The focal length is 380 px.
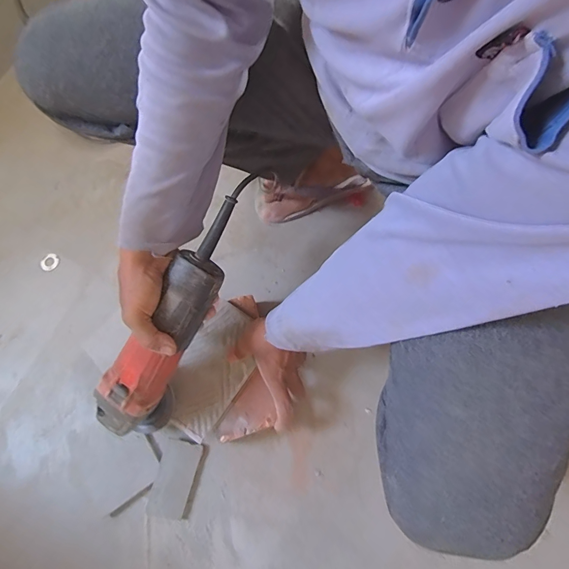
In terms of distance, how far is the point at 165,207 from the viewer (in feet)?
1.19

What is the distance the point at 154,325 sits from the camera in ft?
1.26

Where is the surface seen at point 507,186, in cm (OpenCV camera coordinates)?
(11.0, -4.8, 18.6)

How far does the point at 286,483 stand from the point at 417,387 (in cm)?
30.6

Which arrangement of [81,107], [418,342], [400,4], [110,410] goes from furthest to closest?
[110,410], [81,107], [418,342], [400,4]

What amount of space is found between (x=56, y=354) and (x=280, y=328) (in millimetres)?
375

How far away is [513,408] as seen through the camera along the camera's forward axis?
0.828ft

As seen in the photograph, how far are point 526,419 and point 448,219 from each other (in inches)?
5.67

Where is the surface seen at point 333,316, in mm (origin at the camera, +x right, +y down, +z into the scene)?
(46, 30, 357)

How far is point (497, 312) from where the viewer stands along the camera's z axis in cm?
24.0

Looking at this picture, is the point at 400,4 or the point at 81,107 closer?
the point at 400,4

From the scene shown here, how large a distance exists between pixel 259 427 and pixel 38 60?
1.524ft

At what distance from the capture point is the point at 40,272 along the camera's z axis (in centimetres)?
62.6

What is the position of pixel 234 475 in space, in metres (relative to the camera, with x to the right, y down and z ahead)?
(-0.068, 0.259, 0.513)

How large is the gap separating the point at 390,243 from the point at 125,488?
481 millimetres

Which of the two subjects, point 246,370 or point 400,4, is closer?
point 400,4

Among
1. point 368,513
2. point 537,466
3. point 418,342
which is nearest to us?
point 537,466

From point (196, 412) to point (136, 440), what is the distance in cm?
10.6

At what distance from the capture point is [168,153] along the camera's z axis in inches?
13.43

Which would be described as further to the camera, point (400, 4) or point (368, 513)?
point (368, 513)

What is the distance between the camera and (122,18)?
0.36 metres

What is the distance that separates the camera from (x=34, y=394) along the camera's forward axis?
55.6 centimetres

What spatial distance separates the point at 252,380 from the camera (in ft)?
1.69
